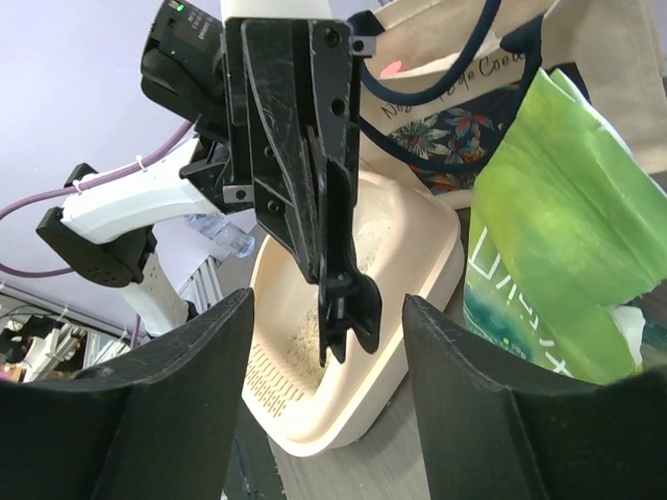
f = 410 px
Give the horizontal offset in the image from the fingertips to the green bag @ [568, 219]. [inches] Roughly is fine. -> The off-center distance of the green bag @ [568, 219] from the gripper centerline is 6 in to the right.
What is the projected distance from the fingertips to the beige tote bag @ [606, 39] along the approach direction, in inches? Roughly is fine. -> For the fingertips to be even with the beige tote bag @ [606, 39], the arm must advance 11 in.
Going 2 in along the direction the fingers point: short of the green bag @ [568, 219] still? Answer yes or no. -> yes
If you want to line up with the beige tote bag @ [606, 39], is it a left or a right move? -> Compared with the jaws, the beige tote bag @ [606, 39] is off to the right.
